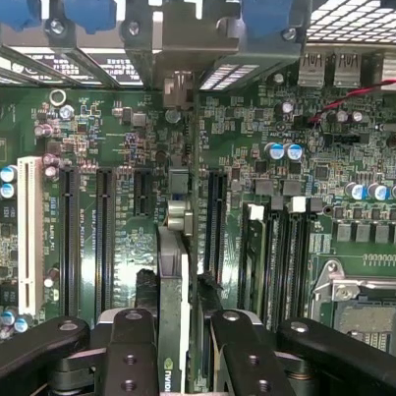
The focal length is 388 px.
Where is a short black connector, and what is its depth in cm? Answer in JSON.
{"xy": [139, 192], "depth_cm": 21.3}
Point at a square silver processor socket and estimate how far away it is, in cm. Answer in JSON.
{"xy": [373, 302], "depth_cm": 21.6}
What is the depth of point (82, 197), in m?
0.216
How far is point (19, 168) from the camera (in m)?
0.204
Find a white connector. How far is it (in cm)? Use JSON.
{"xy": [26, 219], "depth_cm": 20.7}
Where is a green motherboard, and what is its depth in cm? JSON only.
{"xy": [128, 131], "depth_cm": 21.3}
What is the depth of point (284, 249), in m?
0.216
